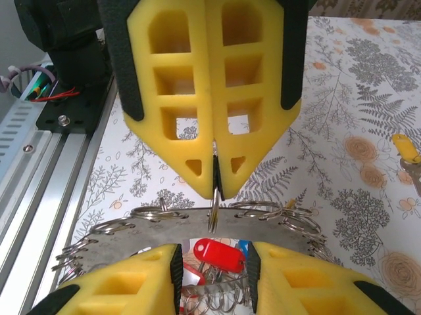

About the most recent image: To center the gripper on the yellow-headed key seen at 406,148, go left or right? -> Right.
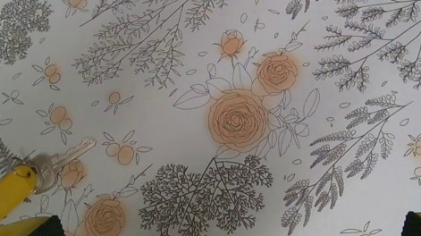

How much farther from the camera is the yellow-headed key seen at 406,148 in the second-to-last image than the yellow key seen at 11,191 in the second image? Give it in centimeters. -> 8.9 cm.
